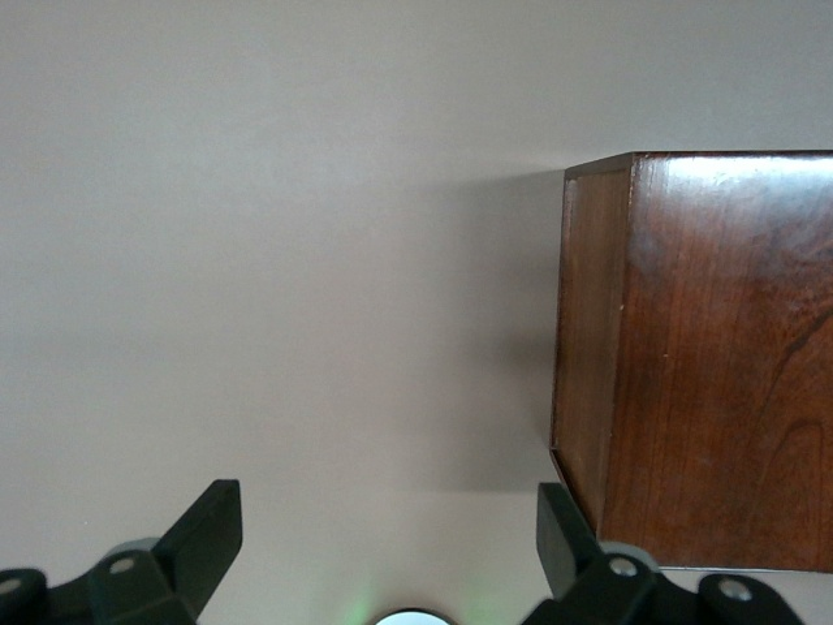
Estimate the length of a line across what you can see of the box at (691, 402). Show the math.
Physical size: about 33.8 cm
Opposite edges: (691, 152), (691, 565)
Size in pixels = 565 - 152 = 413 px
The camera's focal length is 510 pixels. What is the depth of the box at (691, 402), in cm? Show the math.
Depth = focal length * physical size / size in pixels = 510 * 33.8 / 413 = 41.7 cm
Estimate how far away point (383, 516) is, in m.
0.670
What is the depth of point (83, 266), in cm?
61.3
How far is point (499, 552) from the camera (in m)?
0.673
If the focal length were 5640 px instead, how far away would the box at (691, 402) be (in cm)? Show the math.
Depth = focal length * physical size / size in pixels = 5640 * 33.8 / 413 = 461.6 cm
